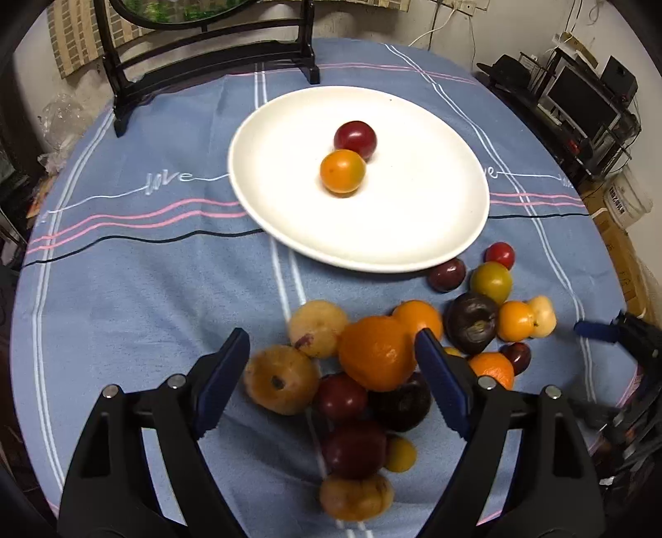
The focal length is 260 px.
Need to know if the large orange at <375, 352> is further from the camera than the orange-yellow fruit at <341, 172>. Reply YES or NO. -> NO
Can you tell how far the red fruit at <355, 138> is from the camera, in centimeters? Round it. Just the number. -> 21
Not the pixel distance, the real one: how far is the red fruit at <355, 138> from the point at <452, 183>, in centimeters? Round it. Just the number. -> 12
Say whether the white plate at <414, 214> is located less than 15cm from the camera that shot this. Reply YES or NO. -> NO
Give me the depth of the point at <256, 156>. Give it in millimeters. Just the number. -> 222
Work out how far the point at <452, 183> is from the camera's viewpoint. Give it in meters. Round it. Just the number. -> 0.24
